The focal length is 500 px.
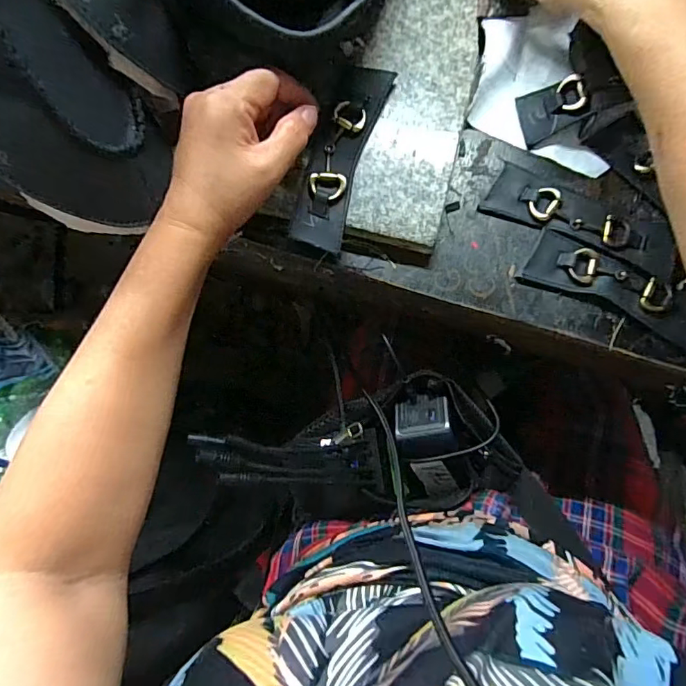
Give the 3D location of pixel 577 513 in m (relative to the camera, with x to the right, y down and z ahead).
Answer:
(0.227, 0.165, 0.480)

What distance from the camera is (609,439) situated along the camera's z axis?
530 mm

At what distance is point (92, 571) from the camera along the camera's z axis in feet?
0.892

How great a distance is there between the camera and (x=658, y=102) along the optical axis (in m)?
0.276

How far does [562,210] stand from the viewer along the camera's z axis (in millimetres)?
362

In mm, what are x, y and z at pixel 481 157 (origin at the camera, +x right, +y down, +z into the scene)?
(104, -140, 375)

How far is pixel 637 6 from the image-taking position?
0.273 m

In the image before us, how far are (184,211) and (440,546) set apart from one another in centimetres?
29.0

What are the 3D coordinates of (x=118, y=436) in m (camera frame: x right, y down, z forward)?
(-0.125, 0.052, 0.282)

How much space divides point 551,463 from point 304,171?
386 mm

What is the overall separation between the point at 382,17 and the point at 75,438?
0.354m

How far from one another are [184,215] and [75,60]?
99mm

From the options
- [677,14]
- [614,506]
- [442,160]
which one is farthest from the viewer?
[614,506]

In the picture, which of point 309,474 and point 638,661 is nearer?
point 638,661

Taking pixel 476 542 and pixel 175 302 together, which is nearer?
pixel 175 302

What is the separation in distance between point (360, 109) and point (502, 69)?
0.114 metres

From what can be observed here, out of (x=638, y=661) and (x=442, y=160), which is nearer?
(x=638, y=661)

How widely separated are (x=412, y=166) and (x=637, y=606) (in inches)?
15.22

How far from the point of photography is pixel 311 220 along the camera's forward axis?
350mm

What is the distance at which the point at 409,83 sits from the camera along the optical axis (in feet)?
1.198

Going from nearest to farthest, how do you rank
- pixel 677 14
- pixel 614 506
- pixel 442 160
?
pixel 677 14 → pixel 442 160 → pixel 614 506

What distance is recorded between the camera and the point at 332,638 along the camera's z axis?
0.893 feet

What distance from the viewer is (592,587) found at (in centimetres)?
36.1
